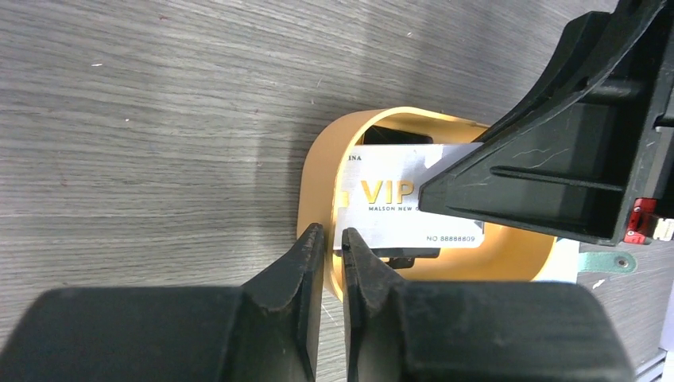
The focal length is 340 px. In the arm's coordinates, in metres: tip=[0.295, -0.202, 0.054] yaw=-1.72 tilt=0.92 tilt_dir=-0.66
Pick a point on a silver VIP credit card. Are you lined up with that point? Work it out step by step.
Silver VIP credit card: pixel (387, 170)
Spot straight below the gripper: (331, 234)
Offset right in the image ≈ 0.036 m
Offset up in the image ≈ 0.027 m
Image right, in the arm's axes = (cos(yaw), sin(yaw)) = (cos(-1.72), sin(-1.72)) = (-0.149, -0.989)
Image up, in the arm's axes = (-sin(yaw), cos(yaw)) = (0.989, -0.149)
Move = offset right × image right + offset up × image up = 0.036 × (-0.149, -0.989) + 0.027 × (0.989, -0.149) = (0.021, -0.040) m
Target = tip + move = (0.295, -0.202) + (0.021, -0.040) = (0.316, -0.242) m
Distance to move = √(0.021² + (-0.040)²) = 0.045 m
Lined up (within 0.02 m)? 0.045 ≥ 0.02, so no
